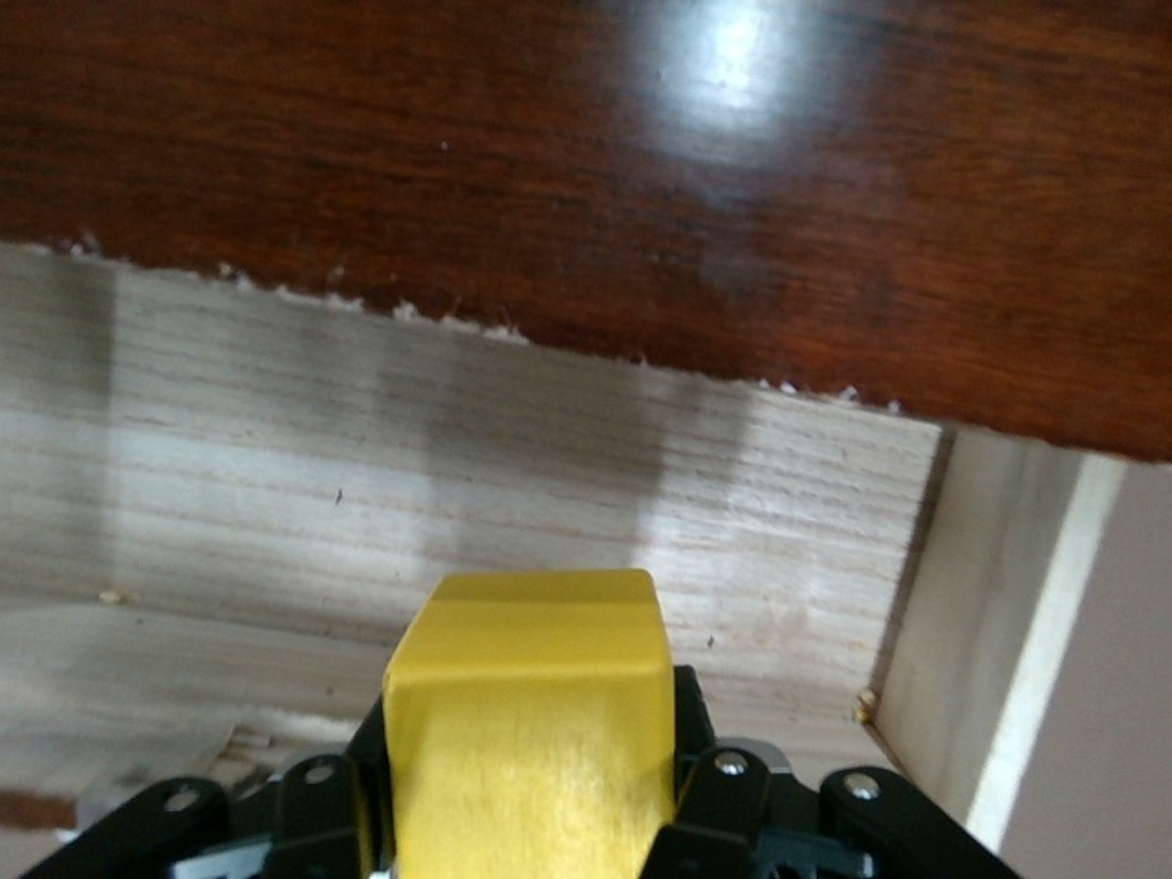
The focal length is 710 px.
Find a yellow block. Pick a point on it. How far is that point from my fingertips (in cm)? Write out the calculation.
Where the fingertips would meet: at (543, 700), depth ≈ 16.4 cm
Yellow block: at (531, 705), depth ≈ 12.1 cm
Forward = object depth - fingertip depth = 12.1 - 16.4 = -4.3 cm
Right of the fingertips ≈ 0.1 cm
Down from the fingertips ≈ -1.5 cm
Straight-line distance = √(forward² + right² + down²) = √((-4.3)² + 0.1² + (-1.5)²) = 4.6 cm
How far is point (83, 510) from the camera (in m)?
0.204
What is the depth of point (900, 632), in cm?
21.1
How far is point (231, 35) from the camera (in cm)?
10.3
